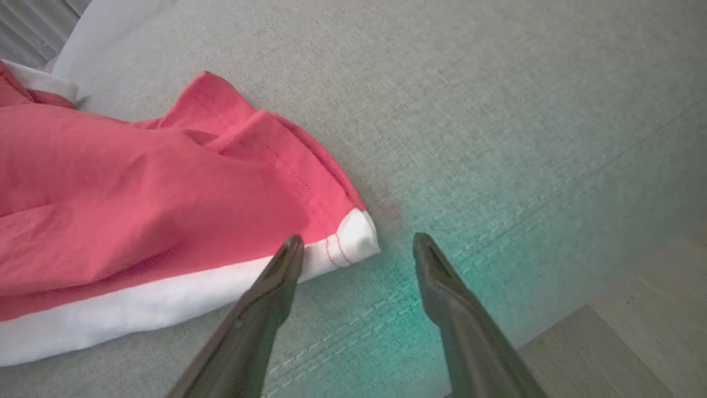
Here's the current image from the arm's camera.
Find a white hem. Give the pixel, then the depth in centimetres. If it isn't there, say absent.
column 138, row 309, 10.7 cm
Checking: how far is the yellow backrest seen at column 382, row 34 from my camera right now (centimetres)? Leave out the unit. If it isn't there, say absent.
absent
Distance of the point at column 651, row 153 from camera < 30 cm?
yes
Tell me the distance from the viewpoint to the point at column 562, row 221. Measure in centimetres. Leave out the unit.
11.4
